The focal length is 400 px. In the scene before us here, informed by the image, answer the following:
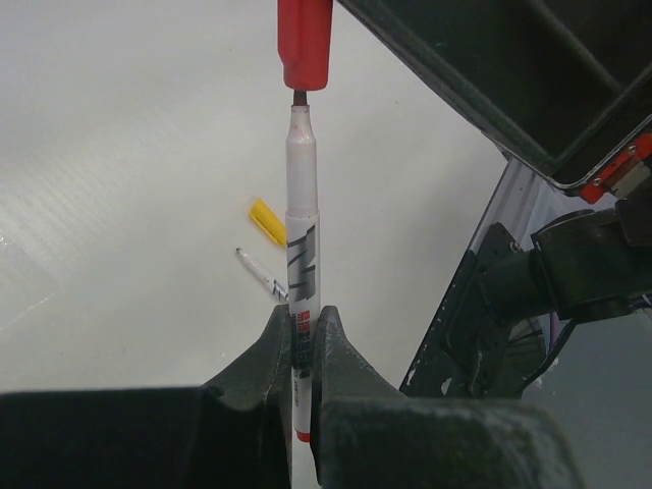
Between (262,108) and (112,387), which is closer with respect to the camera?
(112,387)

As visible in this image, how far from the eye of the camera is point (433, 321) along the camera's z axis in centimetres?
36.4

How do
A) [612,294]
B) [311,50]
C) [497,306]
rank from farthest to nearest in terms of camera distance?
1. [497,306]
2. [612,294]
3. [311,50]

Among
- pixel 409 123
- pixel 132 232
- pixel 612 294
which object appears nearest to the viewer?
pixel 132 232

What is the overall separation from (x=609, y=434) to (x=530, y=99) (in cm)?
52.3

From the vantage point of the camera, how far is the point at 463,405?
34 mm

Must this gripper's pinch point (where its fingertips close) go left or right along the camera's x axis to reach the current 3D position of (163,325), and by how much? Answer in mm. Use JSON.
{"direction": "left", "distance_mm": 90}

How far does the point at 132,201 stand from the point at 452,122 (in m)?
0.416

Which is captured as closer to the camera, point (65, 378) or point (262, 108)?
point (65, 378)

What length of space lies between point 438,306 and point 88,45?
34.6 cm

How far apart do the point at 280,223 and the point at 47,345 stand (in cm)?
15.9

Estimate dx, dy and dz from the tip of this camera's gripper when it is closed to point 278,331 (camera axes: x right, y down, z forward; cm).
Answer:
(-0.7, 0.0, -3.2)

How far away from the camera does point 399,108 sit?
455 millimetres

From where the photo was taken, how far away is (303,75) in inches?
3.55

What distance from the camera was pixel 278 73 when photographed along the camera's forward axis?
36.0 centimetres

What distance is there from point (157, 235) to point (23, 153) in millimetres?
83

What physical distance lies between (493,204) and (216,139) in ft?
1.165

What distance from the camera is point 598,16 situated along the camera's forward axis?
3.38 inches

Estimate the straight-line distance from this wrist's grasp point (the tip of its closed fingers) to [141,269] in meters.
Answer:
0.137

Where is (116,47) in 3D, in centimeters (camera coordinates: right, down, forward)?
(-15.1, -14.1, 27.5)

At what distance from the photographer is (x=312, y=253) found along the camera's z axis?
113 millimetres

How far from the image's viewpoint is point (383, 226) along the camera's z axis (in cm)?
37.0

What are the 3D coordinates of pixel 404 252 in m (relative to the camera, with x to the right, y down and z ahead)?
(0.070, 0.004, 0.375)

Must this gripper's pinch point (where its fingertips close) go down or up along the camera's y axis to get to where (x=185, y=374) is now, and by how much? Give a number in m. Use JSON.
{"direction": "down", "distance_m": 0.048}

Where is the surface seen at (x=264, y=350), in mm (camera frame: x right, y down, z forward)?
(-17, 26, 101)

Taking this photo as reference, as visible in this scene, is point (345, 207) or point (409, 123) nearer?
point (345, 207)

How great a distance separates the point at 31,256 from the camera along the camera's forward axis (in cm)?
20.5
